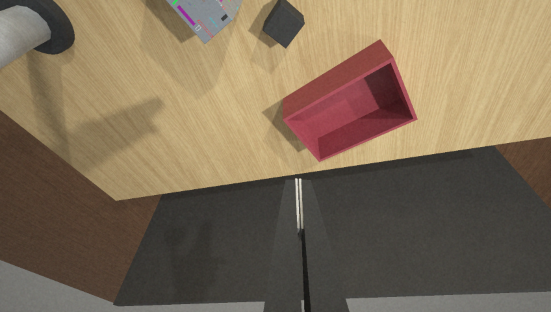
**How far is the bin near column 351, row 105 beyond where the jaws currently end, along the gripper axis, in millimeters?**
That'd be 294mm.

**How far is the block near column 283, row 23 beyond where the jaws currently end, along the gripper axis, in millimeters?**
That'd be 262mm.

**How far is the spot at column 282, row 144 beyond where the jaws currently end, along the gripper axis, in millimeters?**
That'd be 295mm.

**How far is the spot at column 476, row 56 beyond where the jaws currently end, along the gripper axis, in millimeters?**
That'd be 298mm.

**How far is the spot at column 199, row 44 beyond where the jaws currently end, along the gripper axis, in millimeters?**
That'd be 303mm.

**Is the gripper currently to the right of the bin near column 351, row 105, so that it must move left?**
No.

